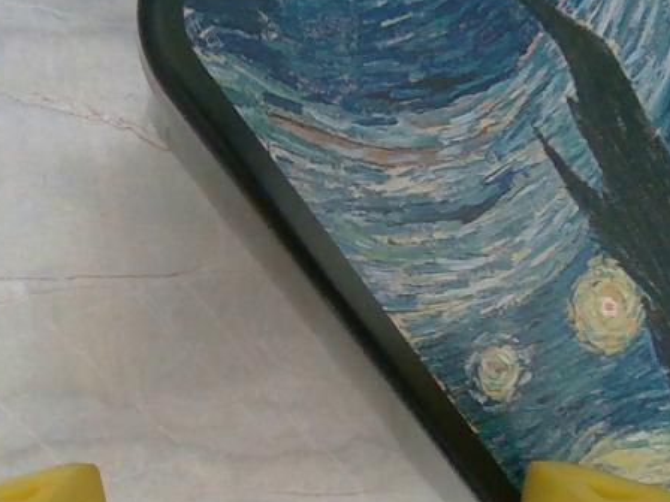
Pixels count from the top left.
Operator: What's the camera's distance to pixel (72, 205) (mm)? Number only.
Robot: 145
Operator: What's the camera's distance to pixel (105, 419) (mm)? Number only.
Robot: 152
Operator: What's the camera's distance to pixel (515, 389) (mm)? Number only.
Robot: 101
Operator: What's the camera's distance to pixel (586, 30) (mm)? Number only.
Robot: 105
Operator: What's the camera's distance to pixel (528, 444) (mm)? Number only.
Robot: 101
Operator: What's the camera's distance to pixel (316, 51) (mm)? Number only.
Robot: 92
